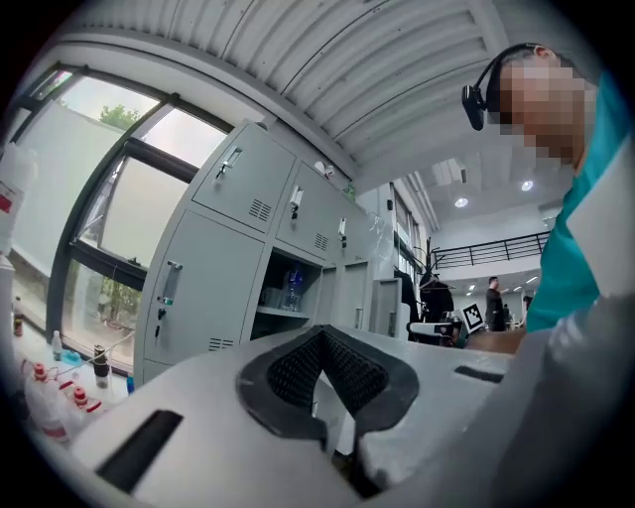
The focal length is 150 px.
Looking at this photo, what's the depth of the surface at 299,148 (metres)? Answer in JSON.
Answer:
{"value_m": 1.255}
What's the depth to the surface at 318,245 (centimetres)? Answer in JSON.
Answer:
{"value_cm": 64.3}
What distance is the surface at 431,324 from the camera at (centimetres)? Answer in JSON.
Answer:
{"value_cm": 28.2}
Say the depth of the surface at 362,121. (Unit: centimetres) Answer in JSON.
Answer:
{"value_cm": 119.2}
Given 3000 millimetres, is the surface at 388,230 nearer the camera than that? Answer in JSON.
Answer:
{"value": true}
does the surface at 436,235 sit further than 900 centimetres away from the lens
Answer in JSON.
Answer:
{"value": false}
